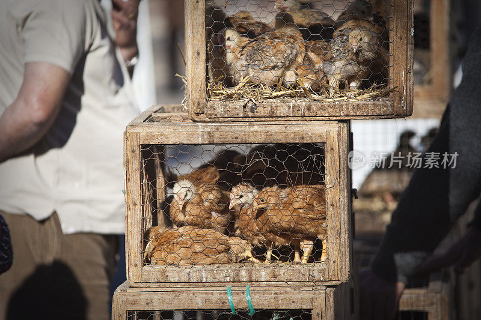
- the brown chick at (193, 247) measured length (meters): 0.23
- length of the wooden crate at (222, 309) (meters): 0.53
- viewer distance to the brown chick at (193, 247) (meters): 1.64
